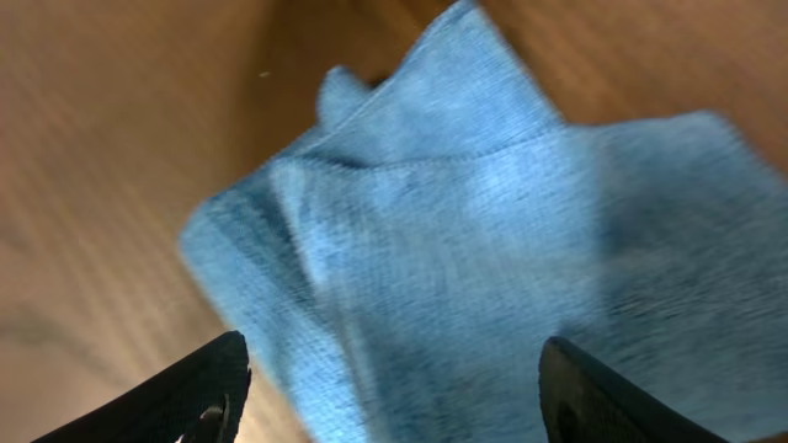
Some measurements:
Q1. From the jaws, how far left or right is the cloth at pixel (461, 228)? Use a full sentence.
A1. The left/right gap between the gripper fingers and the cloth at pixel (461, 228) measures 2.2cm to the right.

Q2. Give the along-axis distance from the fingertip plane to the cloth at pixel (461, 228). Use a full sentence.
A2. For the fingertips to be even with the cloth at pixel (461, 228), the arm must advance 3.9cm.

